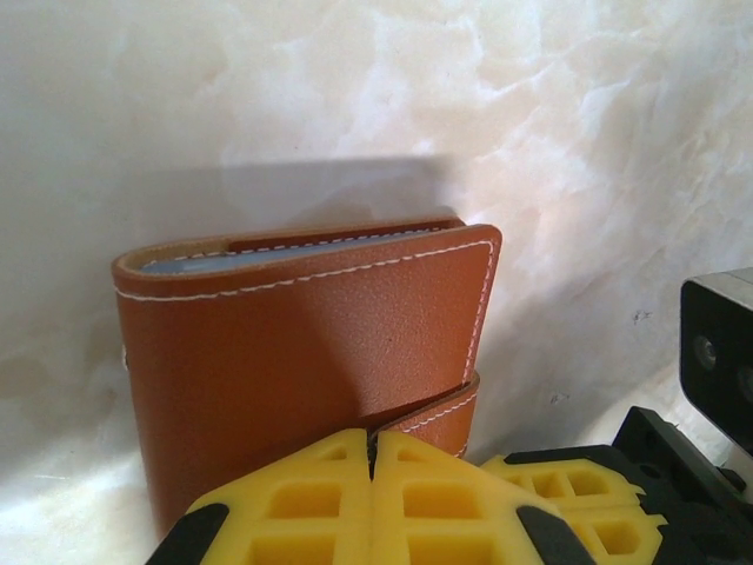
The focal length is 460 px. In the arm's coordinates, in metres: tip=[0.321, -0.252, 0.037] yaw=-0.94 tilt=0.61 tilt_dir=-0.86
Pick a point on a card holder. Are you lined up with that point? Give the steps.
Card holder: at (271, 341)
Spot straight below the gripper: (317, 398)
Error right in the image: about -0.017 m
Error up in the image: about 0.031 m
Image right, in the arm's axes = (cos(yaw), sin(yaw)) = (cos(-0.94), sin(-0.94)) = (0.590, -0.808)
Image up, in the arm's axes = (-sin(yaw), cos(yaw)) = (0.808, 0.590)
Move = error right * image right + error up * image up = -0.017 * (0.590, -0.808) + 0.031 * (0.808, 0.590) = (0.015, 0.032) m
Goal = tip + move = (0.321, -0.252) + (0.015, 0.032) = (0.336, -0.220) m
Length of the move = sqrt(0.015^2 + 0.032^2) = 0.035 m
Lined up (within 0.02 m)? 0.035 >= 0.02, so no
